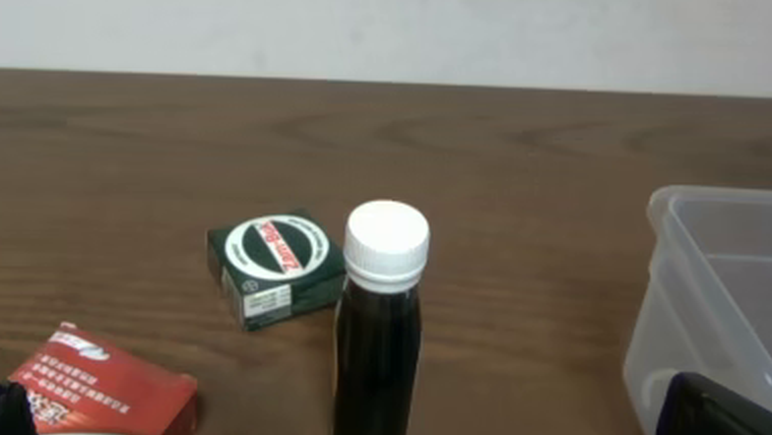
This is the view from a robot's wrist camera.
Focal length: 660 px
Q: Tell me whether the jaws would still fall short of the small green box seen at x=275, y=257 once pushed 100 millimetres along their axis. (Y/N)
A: Y
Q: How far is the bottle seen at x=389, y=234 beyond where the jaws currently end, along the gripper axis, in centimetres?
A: around 12.6 centimetres
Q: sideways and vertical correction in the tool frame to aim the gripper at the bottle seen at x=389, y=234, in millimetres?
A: 20 millimetres right, 46 millimetres down
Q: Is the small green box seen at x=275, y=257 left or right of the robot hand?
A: left
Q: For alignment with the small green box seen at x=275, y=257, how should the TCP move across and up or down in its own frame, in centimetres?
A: 3.0 centimetres left, 12.0 centimetres down
